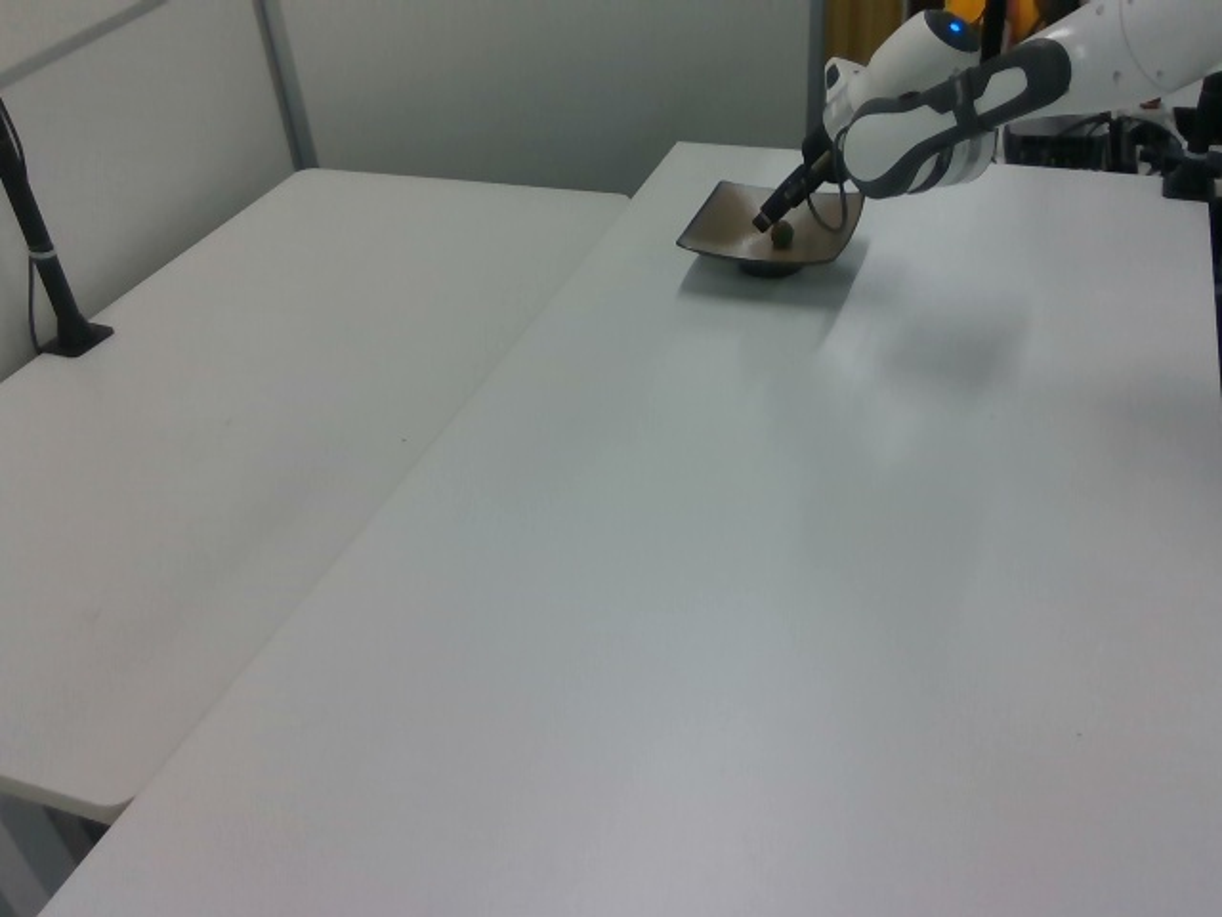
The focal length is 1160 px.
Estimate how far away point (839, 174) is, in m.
1.398
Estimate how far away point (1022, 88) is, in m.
1.086
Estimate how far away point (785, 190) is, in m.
1.412
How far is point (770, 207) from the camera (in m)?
1.456
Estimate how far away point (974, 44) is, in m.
1.240
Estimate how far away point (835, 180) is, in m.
1.408
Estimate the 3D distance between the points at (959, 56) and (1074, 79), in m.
0.184
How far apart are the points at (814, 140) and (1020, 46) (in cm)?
33.2
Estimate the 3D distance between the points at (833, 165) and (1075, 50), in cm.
36.2
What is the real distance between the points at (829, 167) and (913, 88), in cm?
15.4
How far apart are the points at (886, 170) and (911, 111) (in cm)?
6.3
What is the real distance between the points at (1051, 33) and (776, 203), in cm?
42.0
